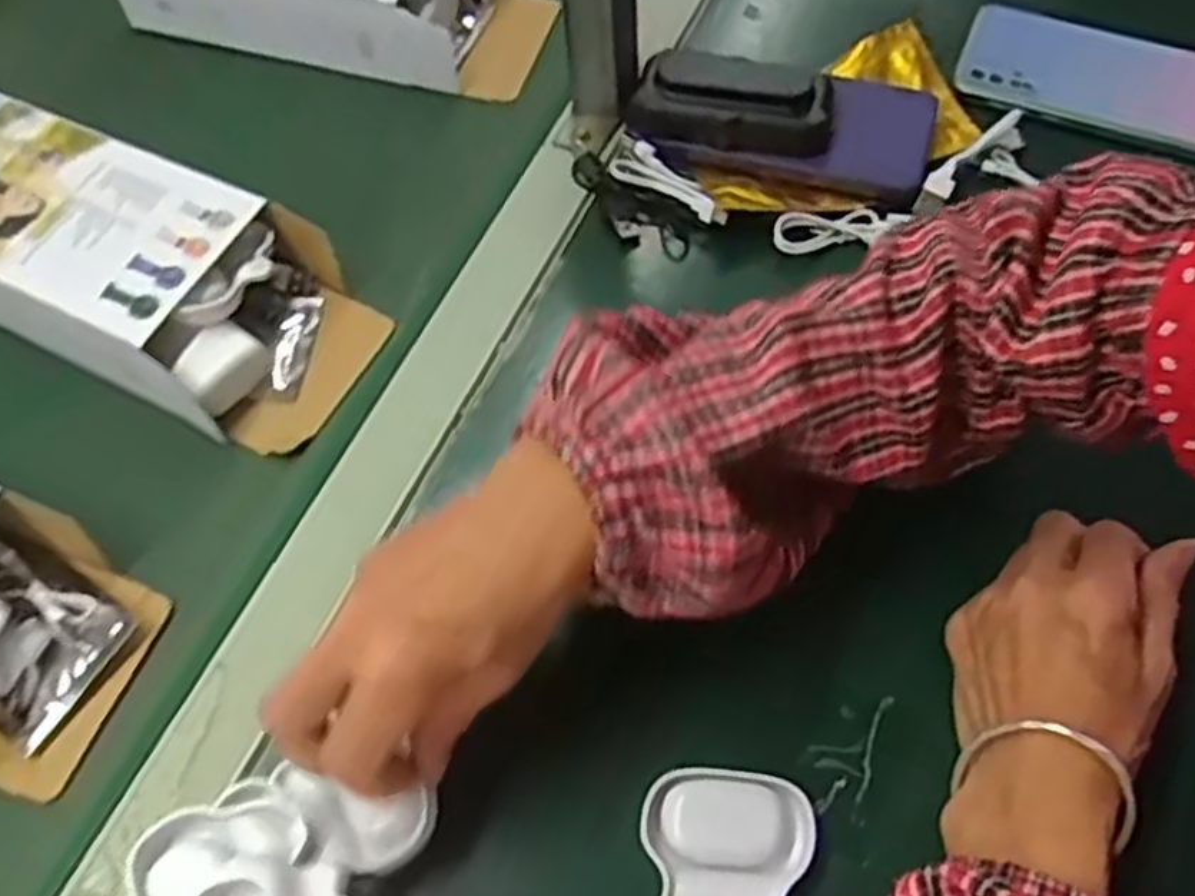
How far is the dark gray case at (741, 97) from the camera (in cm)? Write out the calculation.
Endpoints: (633, 92), (832, 120)
Real span ≈ 11.3 cm
Span in pixels = √((832 - 633)² + (120 - 92)²) = 201 px
Focal length ≈ 960 px
Distance from the camera = focal length · real span / span in pixels = 960 · 11.3 / 201 = 54.0 cm
